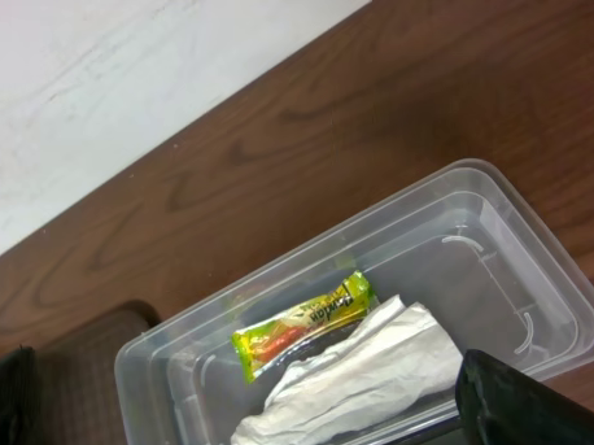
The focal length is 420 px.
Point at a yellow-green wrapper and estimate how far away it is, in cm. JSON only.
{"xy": [266, 339], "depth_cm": 36.7}
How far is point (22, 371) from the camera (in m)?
0.091
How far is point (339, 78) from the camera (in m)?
0.453
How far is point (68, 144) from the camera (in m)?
0.502
